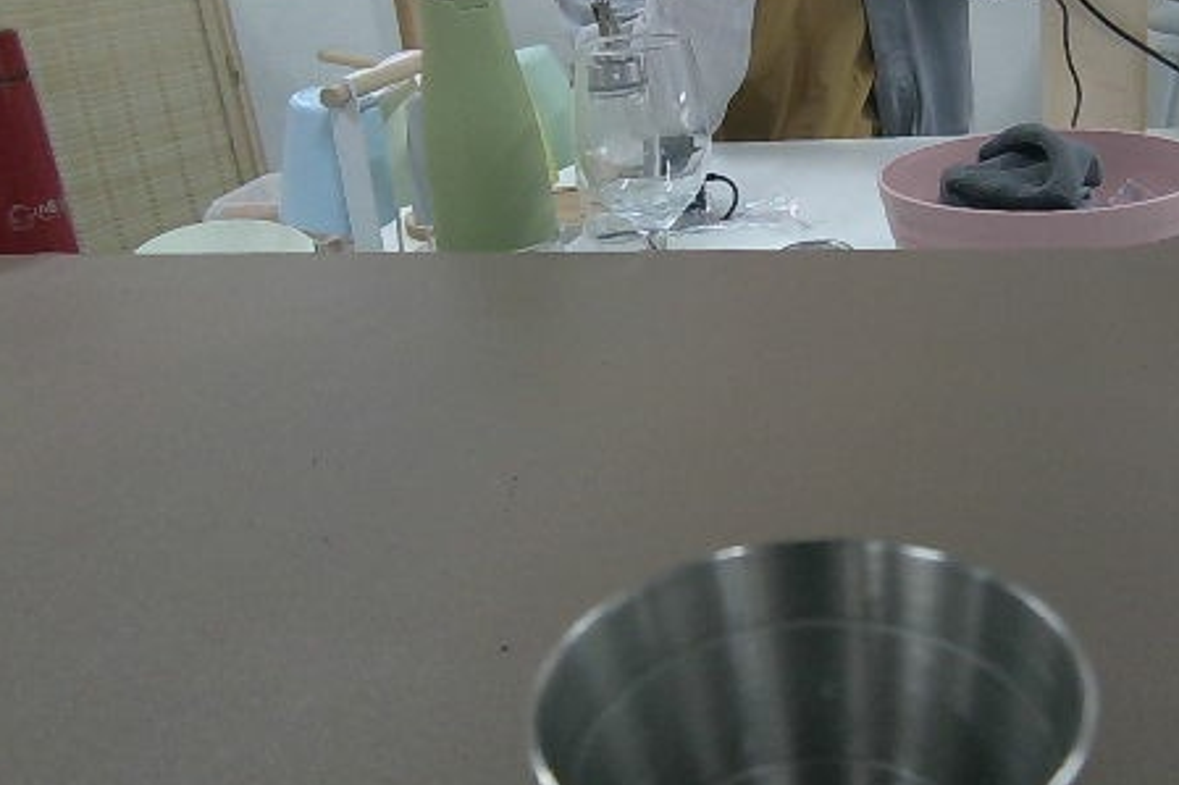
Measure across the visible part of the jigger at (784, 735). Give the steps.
True size ≈ 4.7 cm
Edge pixels: (534, 735), (1091, 735)
Size in the image = 1091 − 534 = 557 px
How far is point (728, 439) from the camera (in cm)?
40.7
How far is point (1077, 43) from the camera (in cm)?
109.4
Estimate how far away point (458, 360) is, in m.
0.49
